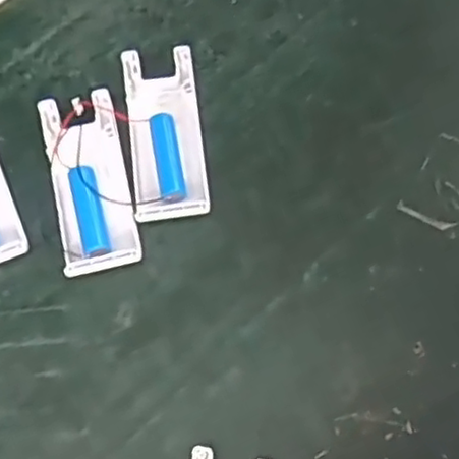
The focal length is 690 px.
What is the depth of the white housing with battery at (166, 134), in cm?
38.6
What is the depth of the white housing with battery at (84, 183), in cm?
37.2
